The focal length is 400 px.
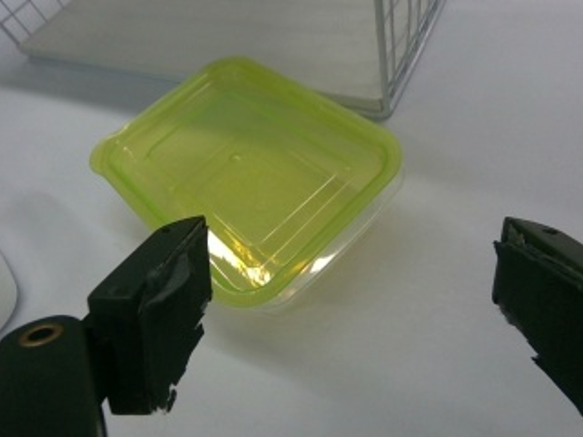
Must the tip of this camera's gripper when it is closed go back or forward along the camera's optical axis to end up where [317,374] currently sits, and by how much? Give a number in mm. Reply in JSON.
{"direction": "forward", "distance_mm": 76}

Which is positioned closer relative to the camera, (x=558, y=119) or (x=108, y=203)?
(x=558, y=119)

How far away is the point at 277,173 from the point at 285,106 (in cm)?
4.8

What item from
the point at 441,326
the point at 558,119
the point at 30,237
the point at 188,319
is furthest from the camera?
the point at 30,237

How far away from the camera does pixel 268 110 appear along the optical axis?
272 mm

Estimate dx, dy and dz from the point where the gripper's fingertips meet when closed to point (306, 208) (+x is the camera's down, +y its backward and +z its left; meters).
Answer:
(-0.012, -0.121, 0.007)

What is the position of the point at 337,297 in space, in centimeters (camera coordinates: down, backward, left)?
(4.1, -20.5, -2.4)

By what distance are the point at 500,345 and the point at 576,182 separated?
0.104 metres

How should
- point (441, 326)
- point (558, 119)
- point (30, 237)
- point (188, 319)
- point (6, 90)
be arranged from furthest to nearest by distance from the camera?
point (6, 90), point (30, 237), point (558, 119), point (441, 326), point (188, 319)

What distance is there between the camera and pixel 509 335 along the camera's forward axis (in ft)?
0.570

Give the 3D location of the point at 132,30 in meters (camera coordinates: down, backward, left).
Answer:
(-0.178, -0.383, 0.150)

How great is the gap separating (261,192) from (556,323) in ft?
0.626

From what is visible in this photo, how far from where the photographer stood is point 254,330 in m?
0.207

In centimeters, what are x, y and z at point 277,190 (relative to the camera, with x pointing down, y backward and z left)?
(-1.7, -24.5, 0.8)

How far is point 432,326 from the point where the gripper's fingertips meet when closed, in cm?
10.1

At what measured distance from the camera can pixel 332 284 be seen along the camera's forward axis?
0.688 ft

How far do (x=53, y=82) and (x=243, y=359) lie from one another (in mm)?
347

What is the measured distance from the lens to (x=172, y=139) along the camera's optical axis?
0.266 metres

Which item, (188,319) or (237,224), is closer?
(188,319)

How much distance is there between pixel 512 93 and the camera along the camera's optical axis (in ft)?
0.813

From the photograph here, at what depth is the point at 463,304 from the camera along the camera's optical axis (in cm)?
18.7

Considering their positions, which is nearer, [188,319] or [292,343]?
[188,319]

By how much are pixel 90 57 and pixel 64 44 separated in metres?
0.051

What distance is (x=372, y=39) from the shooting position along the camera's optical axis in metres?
0.288

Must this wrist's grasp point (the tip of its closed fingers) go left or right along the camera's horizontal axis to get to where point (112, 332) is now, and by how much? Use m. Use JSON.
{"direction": "left", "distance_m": 0.046}

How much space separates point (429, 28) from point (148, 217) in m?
0.243

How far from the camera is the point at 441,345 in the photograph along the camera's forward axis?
0.180m
